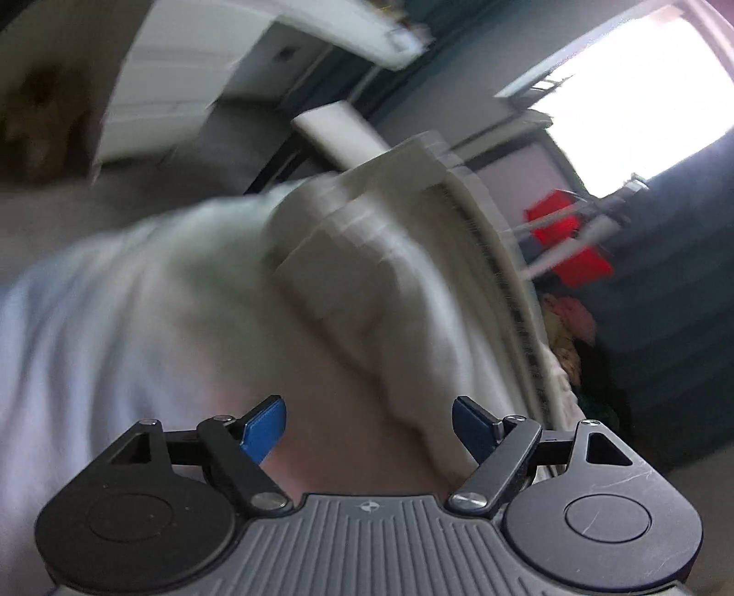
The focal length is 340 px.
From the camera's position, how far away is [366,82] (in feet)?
4.198

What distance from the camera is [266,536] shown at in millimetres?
49

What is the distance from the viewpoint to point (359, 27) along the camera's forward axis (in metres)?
0.807

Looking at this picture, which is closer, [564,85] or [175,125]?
[175,125]

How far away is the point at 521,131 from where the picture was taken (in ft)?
2.319

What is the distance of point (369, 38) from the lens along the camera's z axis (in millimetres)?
893

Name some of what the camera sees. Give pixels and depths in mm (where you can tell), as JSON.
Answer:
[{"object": "white zip-up garment", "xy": [390, 257]}, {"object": "white stool", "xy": [340, 138], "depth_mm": 908}, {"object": "pale bed sheet", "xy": [92, 321]}, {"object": "bright window", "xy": [642, 78]}, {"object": "rack", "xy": [569, 243], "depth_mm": 910}]

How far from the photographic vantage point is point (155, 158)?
908 millimetres

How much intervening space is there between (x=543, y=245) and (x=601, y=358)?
667mm

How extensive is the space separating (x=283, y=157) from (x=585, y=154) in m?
1.356

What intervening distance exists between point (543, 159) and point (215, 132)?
143.6 cm

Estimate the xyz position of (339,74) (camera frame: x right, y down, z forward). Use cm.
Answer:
(-15.6, -117.8, 132.2)

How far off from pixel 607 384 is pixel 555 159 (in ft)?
3.412

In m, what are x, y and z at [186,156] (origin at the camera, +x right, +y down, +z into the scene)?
(-0.681, -0.602, 1.016)

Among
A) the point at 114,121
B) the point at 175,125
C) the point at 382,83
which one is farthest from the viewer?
the point at 382,83

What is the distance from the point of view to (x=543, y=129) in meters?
0.676

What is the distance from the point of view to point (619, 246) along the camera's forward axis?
1200 mm

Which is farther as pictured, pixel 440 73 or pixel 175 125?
pixel 440 73
